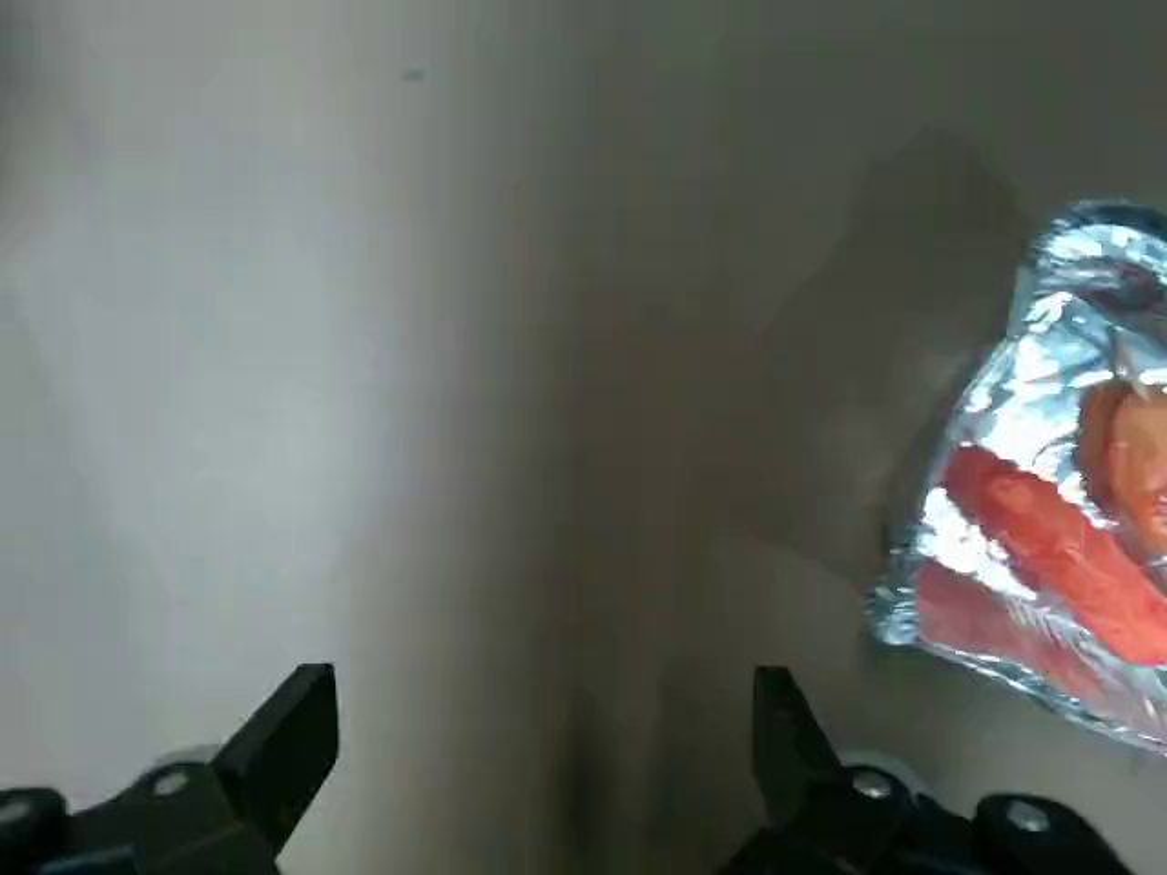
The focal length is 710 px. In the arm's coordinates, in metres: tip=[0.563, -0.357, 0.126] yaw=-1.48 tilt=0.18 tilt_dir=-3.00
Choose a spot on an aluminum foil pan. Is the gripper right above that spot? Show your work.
Aluminum foil pan: at (1027, 573)
Spot straight below the gripper: (568, 478)
Offset right in the image ≈ 0.183 m
Offset up in the image ≈ -0.039 m
Image right, in the arm's axes = (cos(yaw), sin(yaw)) = (cos(-1.48), sin(-1.48)) = (0.091, -0.996)
Image up, in the arm's axes = (-sin(yaw), cos(yaw)) = (0.996, 0.091)
Move = offset right · image right + offset up · image up = 0.183 · (0.091, -0.996) + (-0.039) · (0.996, 0.091) = (-0.022, -0.186) m
New position = tip + move = (0.563, -0.357) + (-0.022, -0.186) = (0.541, -0.543) m
Length of the move = √((-0.022)² + (-0.186)²) = 0.187 m
Lined up (within 0.02 m)? 0.187 ≥ 0.02, so no
